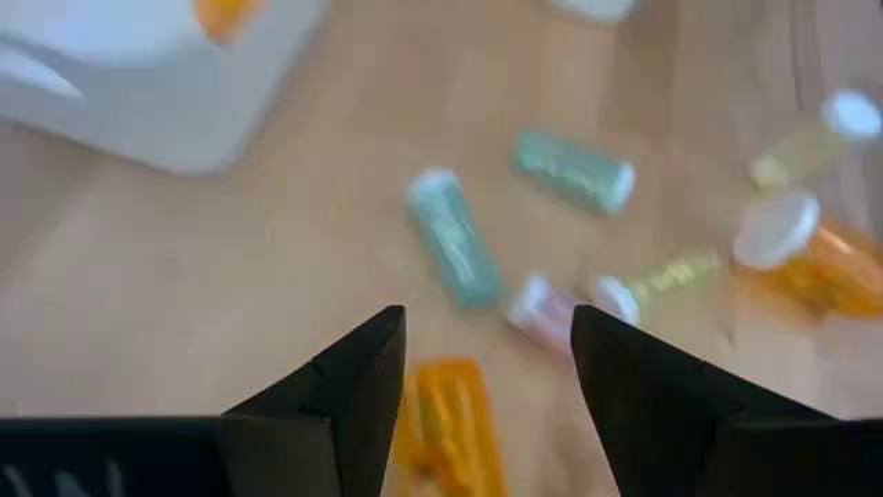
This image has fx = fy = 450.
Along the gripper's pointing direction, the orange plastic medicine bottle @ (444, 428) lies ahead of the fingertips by 41 mm.
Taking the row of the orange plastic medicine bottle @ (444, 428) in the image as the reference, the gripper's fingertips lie above it.
